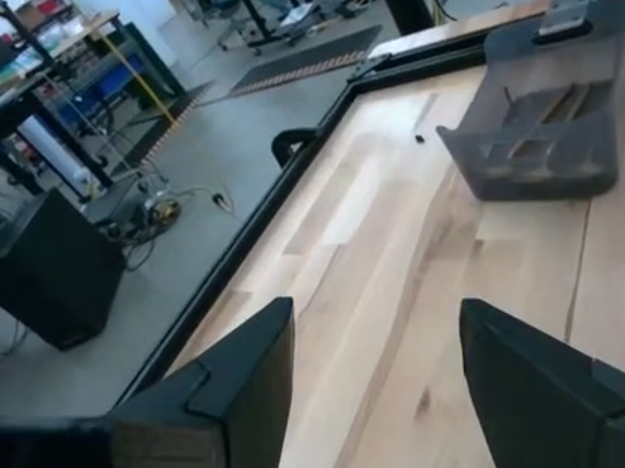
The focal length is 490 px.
Operator: Give me the depth of the surface at 315,234.
Robot: 54 centimetres
Operator: Determine whether the surface at 89,124 is located at a distance greater than 200 centimetres from the camera.
Robot: yes
Operator: I'm wondering how far the surface at 89,124 is from the surface at 190,137.
Robot: 73 centimetres
Operator: How much farther off is the surface at 190,137 than the surface at 35,97?
Robot: 84 centimetres
Operator: Compute the depth of the surface at 71,405 in camera coordinates.
Robot: 207 centimetres
Operator: Which is more close to camera, the surface at 384,68 or the surface at 595,339?
Robot: the surface at 595,339
Operator: Next, the distance between the surface at 71,405 and the surface at 595,339.
Robot: 223 centimetres
